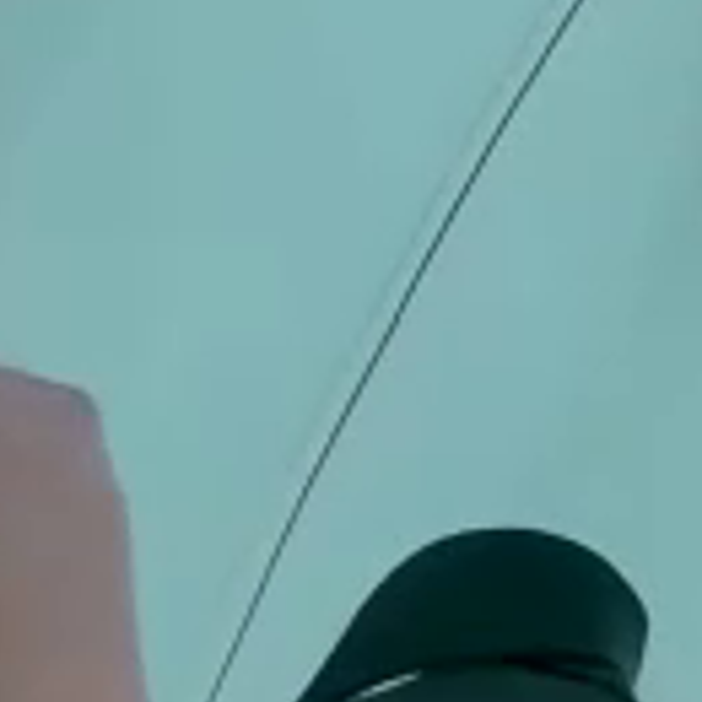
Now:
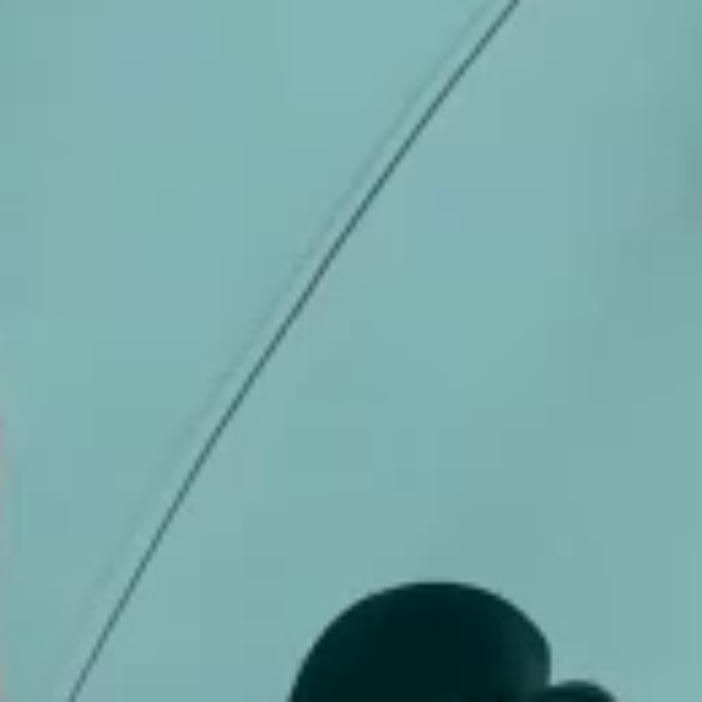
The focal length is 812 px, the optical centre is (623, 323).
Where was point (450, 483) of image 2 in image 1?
[516, 497]
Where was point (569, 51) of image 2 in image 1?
[612, 61]
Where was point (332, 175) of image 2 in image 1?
[407, 207]
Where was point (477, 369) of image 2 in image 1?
[538, 383]
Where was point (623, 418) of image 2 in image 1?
[675, 417]
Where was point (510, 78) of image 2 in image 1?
[561, 93]
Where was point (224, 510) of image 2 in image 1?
[317, 550]
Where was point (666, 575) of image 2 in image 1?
out of view
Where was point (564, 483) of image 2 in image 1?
[623, 486]
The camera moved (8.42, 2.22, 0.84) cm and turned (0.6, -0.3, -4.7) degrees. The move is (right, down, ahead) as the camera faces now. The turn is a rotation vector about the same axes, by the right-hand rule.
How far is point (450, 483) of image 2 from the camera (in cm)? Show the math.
Match in image 1: (516, 497)
Lens distortion: small
Corrected for the turn = (516, 497) rotated by (-0.6, 0.3, 4.7) degrees = (506, 497)
Shift in x = 506 - 450 = 56 px
Pixels from centre = 506 - 623 = -117 px
Depth = (focal length * move right - pixels from centre * move ahead) / shift = (812 * 8.42 - (-117) * 0.84) / 56 = (6837.04 - (-98.28)) / 56 = 6935.32 / 56 = 123.8 cm
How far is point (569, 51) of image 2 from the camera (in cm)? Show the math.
Match in image 1: (612, 61)
Lens distortion: too large to triangulate
Depth ≈ 96.9 cm
